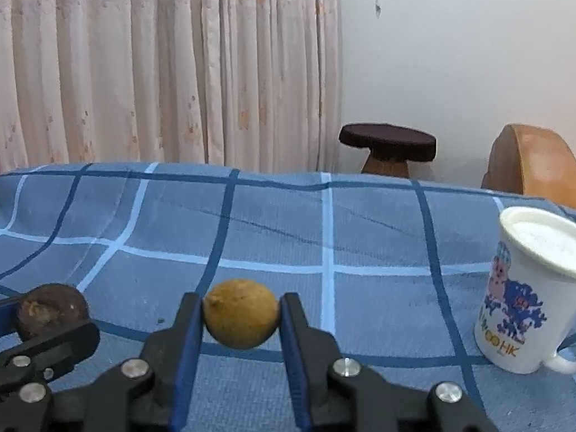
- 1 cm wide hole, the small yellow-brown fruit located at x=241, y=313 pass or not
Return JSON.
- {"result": false}
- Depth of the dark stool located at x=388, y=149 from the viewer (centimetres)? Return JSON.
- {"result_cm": 178.3}
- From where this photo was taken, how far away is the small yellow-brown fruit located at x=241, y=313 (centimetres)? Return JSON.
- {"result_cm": 10.6}
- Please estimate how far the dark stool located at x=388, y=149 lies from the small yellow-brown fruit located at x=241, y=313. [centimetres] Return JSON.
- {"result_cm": 192.9}
